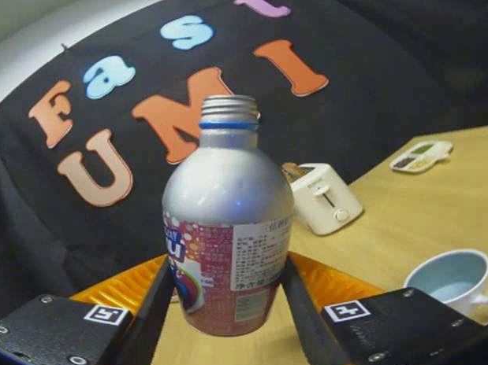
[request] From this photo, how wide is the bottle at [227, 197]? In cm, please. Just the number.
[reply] 5.9
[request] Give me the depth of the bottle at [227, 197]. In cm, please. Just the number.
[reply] 10.3
